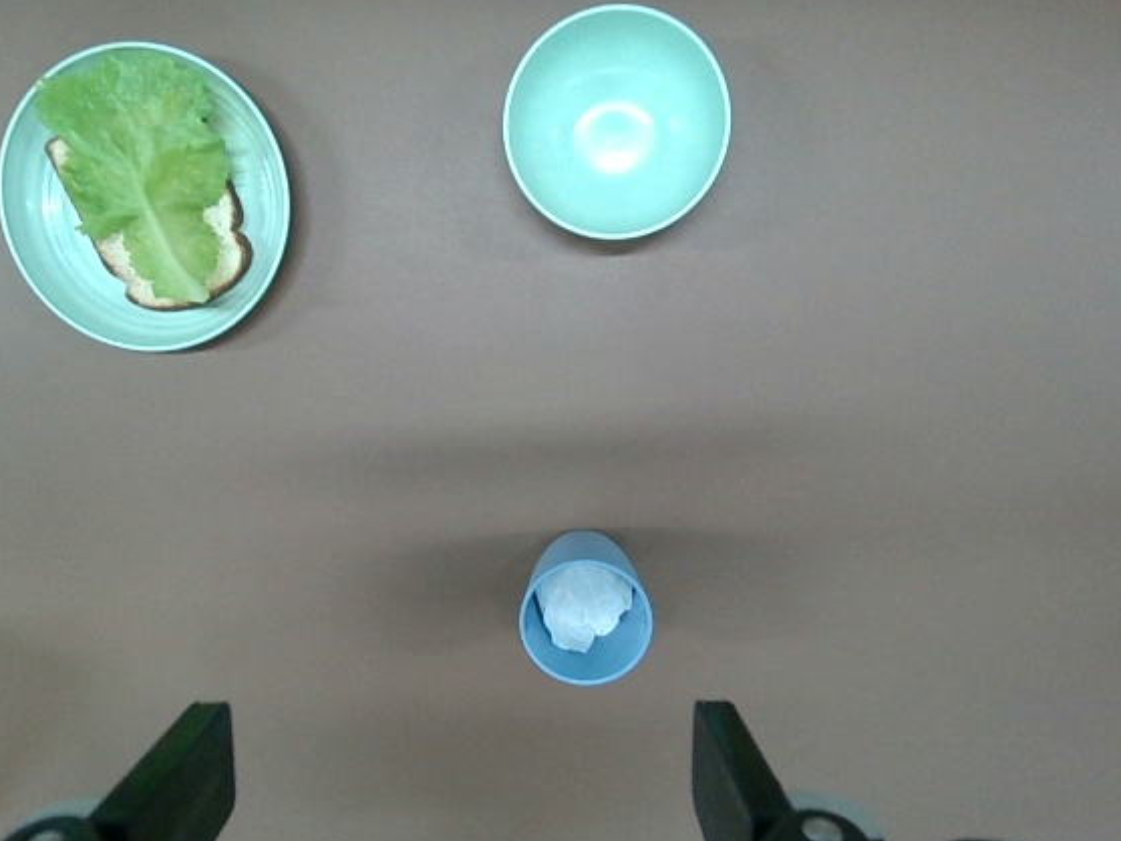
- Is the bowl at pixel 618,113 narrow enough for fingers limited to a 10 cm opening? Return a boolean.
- false
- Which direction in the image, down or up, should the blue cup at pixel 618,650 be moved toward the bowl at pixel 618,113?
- up
